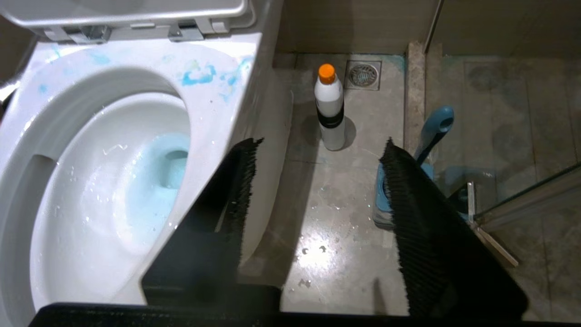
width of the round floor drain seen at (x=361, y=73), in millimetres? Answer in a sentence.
My estimate is 84 mm.
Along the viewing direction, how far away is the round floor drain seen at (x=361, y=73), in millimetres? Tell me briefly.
About 910 mm.
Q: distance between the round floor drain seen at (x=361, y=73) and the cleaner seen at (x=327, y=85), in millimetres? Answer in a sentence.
It's about 389 mm.
